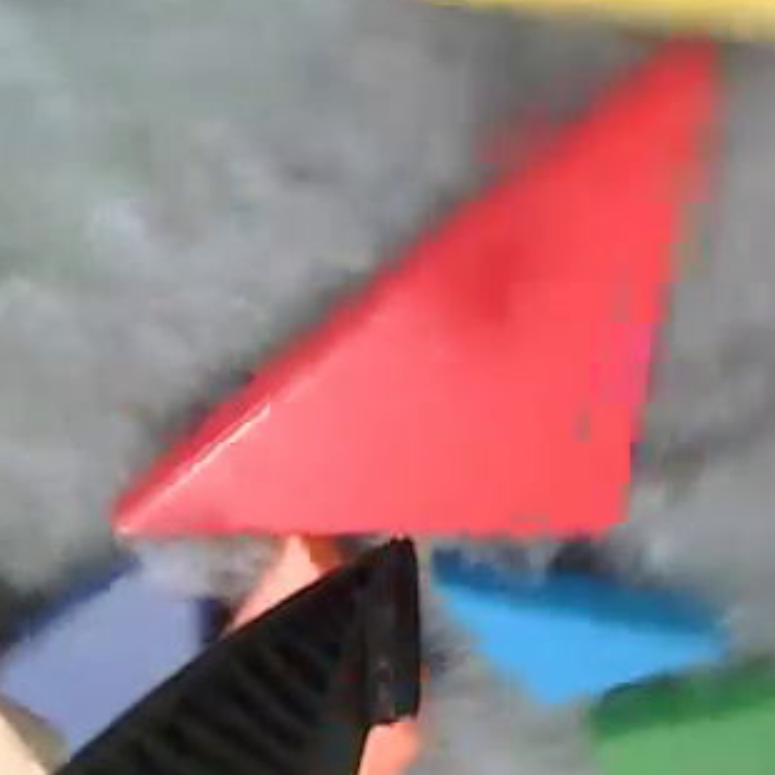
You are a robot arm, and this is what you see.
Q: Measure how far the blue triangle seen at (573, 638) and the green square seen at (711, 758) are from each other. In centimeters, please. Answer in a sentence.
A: The real-world distance between the blue triangle seen at (573, 638) and the green square seen at (711, 758) is approximately 3.9 cm.
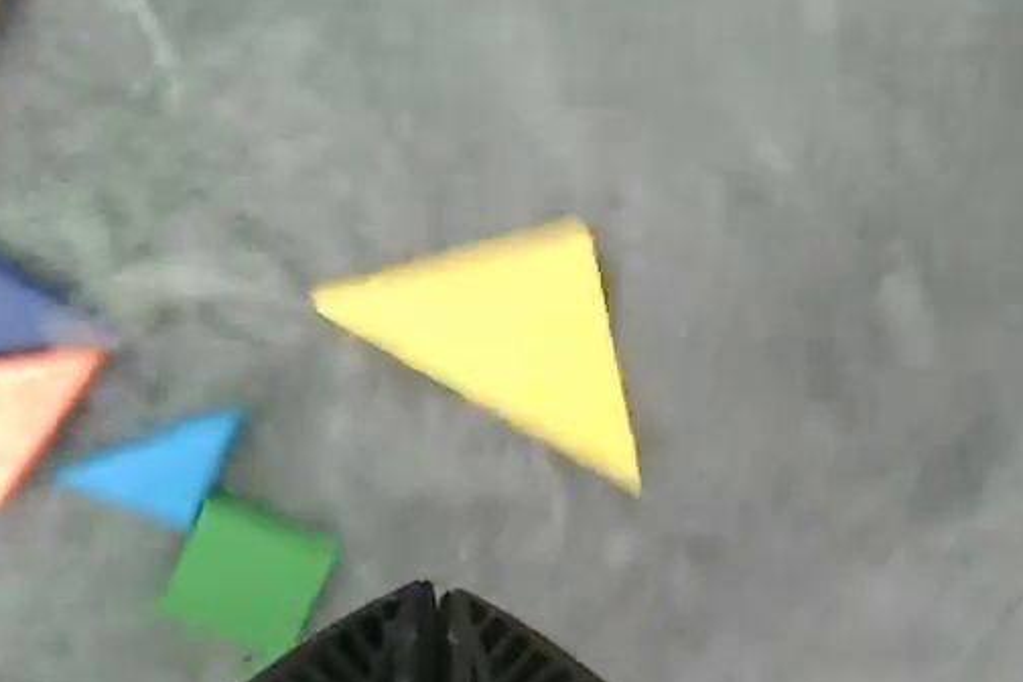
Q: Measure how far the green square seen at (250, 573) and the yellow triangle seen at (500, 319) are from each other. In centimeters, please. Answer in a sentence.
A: The real-world distance between the green square seen at (250, 573) and the yellow triangle seen at (500, 319) is approximately 9.1 cm.
